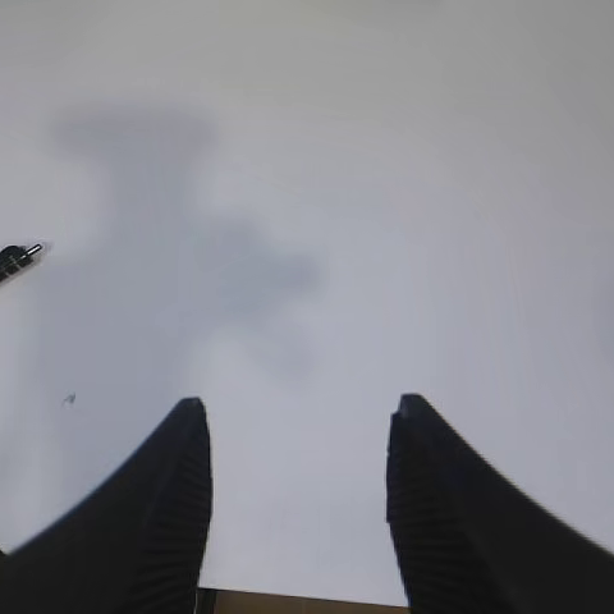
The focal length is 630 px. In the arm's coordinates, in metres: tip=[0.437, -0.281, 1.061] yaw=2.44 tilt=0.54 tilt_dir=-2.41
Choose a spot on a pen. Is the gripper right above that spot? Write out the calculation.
Pen: at (14, 259)
Going straight down, the gripper lands at: (253, 370)
Offset right in the image ≈ -0.144 m
Offset up in the image ≈ 0.070 m
Image right, in the arm's axes = (cos(yaw), sin(yaw)) = (cos(2.44), sin(2.44)) = (-0.764, 0.645)
Image up, in the arm's axes = (-sin(yaw), cos(yaw)) = (-0.645, -0.764)
Move = offset right * image right + offset up * image up = -0.144 * (-0.764, 0.645) + 0.070 * (-0.645, -0.764) = (0.065, -0.146) m
New position = tip + move = (0.437, -0.281) + (0.065, -0.146) = (0.502, -0.427) m
Length of the move = sqrt(0.065^2 + (-0.146)^2) = 0.160 m
Lined up (within 0.02 m)? 0.160 >= 0.02, so no
